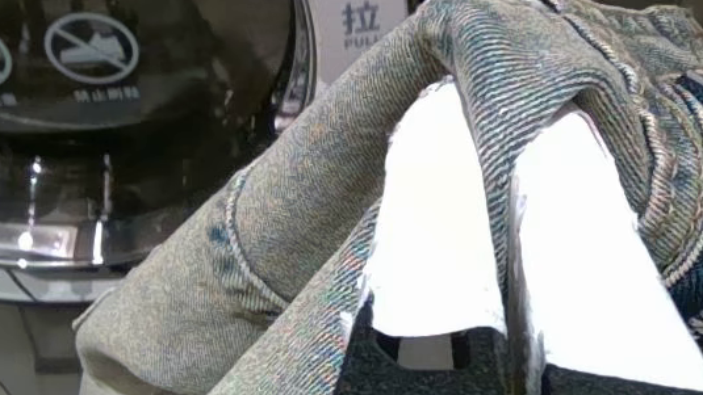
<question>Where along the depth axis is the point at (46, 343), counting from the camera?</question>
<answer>0.78 m</answer>
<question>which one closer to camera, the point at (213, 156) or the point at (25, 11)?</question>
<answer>the point at (25, 11)</answer>
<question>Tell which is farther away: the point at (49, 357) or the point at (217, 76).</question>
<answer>the point at (49, 357)</answer>
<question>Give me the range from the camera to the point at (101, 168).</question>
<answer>0.60 m</answer>
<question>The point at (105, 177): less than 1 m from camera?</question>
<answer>yep</answer>
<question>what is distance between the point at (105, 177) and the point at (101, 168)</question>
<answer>0.01 m</answer>
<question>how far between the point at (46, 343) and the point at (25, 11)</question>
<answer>0.38 m</answer>
